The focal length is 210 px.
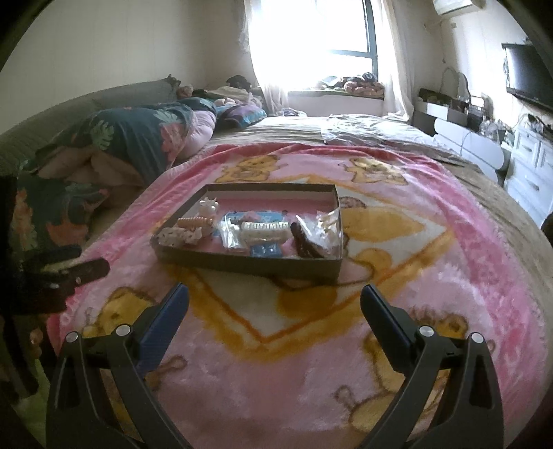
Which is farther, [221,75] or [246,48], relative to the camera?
[221,75]

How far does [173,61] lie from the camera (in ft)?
5.593

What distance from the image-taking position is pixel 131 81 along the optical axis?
1278 mm

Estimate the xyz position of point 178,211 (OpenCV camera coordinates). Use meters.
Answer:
(-0.192, -0.030, 0.393)

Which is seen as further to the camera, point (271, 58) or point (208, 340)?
point (271, 58)

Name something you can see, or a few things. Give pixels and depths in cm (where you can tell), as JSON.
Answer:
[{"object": "clear plastic packet", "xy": [326, 220]}, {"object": "white toothed clip", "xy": [265, 229], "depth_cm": 31.5}, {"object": "dark brown clip", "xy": [306, 242], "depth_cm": 29.3}]

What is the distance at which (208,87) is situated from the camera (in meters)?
2.334

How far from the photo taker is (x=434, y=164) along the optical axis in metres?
0.579

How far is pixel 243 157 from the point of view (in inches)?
29.01

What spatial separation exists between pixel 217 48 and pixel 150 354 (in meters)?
3.311

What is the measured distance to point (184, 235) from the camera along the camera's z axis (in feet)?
1.063

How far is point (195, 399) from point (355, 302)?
0.703ft

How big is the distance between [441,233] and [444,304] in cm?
16.8

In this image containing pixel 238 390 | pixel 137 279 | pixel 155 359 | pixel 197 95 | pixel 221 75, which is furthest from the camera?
pixel 221 75

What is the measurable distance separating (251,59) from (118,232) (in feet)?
8.999

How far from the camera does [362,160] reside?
0.631 metres

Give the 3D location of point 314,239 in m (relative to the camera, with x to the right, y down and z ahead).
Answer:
(0.055, 0.017, 0.286)

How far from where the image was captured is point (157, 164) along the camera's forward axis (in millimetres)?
576
